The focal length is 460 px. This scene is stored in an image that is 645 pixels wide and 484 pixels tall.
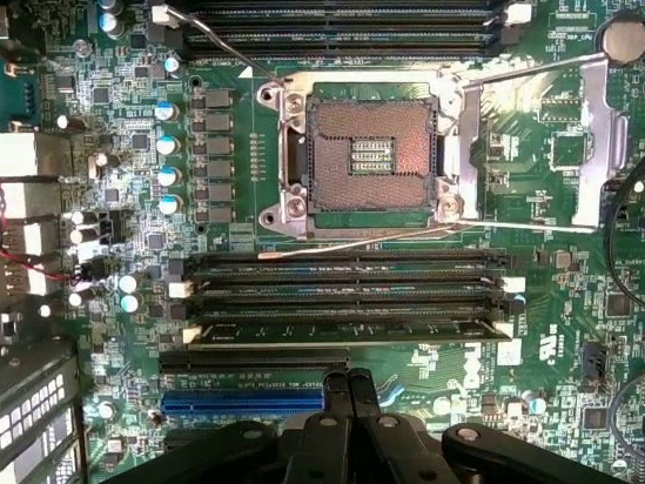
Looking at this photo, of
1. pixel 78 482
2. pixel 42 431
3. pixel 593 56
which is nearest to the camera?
pixel 593 56

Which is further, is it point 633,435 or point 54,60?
point 633,435

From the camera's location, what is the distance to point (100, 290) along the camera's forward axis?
21.8 cm

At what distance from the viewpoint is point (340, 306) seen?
0.715 ft

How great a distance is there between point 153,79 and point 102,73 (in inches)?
0.93

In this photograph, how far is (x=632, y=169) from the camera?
0.196 m

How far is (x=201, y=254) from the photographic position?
0.214 m

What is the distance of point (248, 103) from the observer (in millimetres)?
209

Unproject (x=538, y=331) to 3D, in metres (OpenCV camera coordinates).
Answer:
(0.105, 0.044, 0.225)

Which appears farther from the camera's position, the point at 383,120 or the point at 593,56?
the point at 383,120

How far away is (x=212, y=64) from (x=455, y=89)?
10.9 centimetres

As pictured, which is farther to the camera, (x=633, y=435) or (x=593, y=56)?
(x=633, y=435)

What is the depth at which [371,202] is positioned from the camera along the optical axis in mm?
213

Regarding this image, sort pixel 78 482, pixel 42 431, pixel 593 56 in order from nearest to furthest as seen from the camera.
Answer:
pixel 593 56
pixel 42 431
pixel 78 482

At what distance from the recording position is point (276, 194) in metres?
0.214

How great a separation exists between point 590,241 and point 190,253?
18.8cm

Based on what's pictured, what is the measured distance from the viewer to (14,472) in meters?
0.176

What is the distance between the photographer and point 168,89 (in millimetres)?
208

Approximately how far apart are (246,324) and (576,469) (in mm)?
150

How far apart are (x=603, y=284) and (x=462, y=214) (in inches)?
3.09

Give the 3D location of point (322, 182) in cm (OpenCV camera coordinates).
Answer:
(0.0, -2.7, 21.2)

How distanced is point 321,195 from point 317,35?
71mm

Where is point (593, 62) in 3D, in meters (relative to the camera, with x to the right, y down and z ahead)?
(0.092, -0.061, 0.158)
